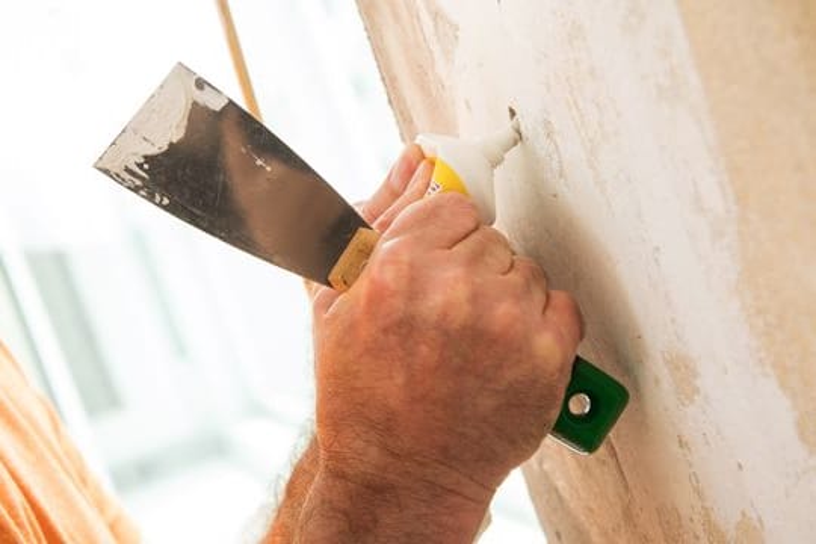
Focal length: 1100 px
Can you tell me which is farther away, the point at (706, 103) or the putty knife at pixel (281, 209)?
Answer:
putty knife at pixel (281, 209)
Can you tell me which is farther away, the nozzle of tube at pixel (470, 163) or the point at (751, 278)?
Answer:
nozzle of tube at pixel (470, 163)
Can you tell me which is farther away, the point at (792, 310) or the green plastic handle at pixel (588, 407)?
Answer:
green plastic handle at pixel (588, 407)
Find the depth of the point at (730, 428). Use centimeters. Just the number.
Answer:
35.9
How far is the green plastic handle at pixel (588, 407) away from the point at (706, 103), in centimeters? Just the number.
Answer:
13.6
